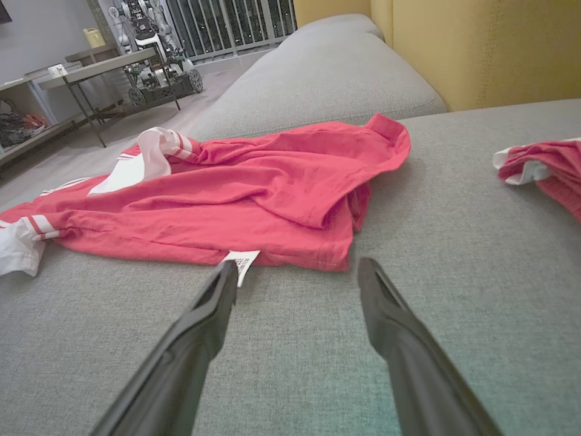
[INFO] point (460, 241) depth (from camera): 19.0 cm.
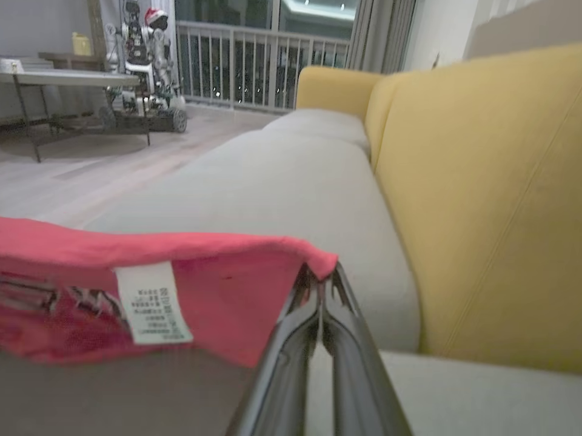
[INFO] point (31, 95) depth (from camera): 206.8 cm.
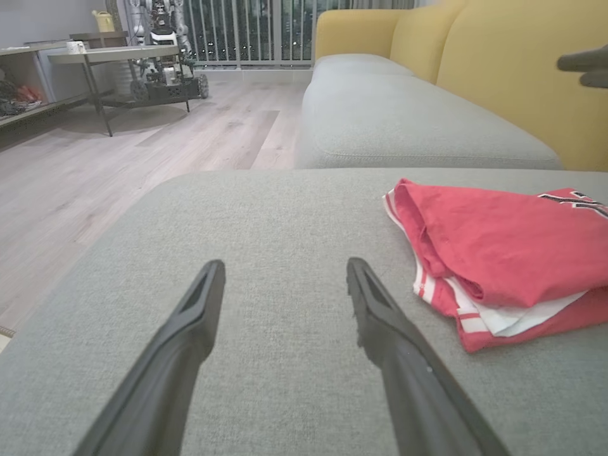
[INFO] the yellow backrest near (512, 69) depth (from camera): 89.4 cm.
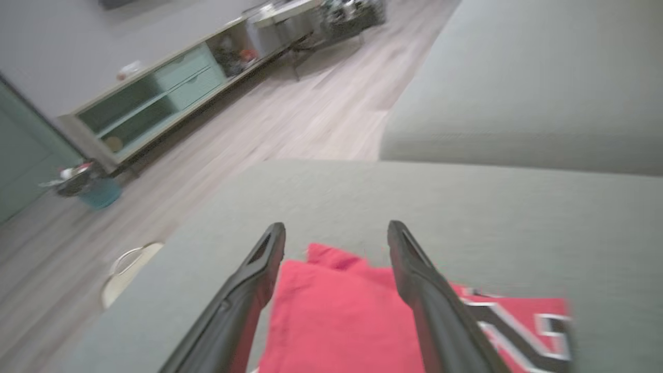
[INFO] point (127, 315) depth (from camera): 34.4 cm.
